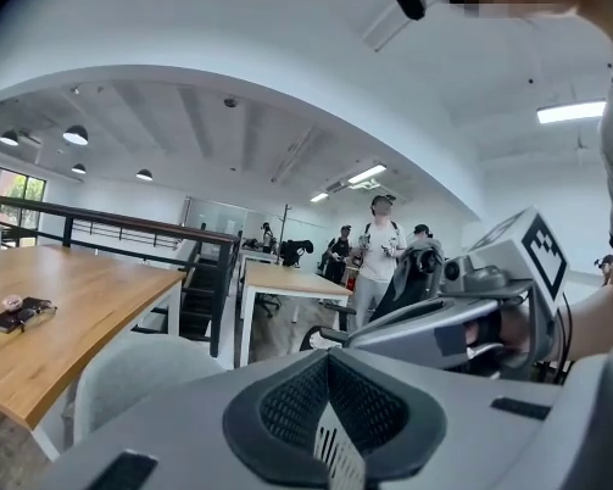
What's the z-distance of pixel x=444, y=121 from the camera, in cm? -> 178.5 centimeters
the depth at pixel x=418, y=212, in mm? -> 3600 millimeters
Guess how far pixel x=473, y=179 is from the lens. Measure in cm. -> 206.5 centimeters
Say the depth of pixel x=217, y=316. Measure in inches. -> 44.7 inches
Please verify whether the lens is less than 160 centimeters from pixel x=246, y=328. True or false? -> true
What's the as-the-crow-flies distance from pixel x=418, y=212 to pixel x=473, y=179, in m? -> 1.564 meters
